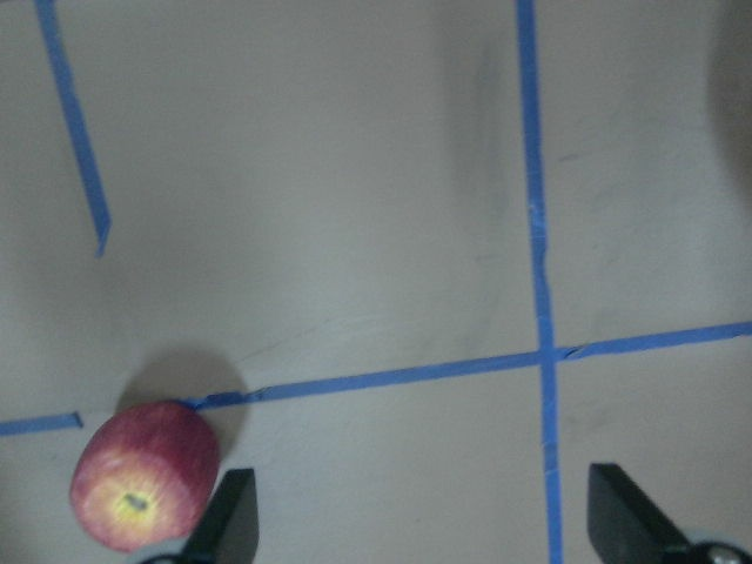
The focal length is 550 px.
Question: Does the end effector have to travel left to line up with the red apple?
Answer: Yes.

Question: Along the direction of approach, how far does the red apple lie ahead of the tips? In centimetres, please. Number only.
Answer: 11.2

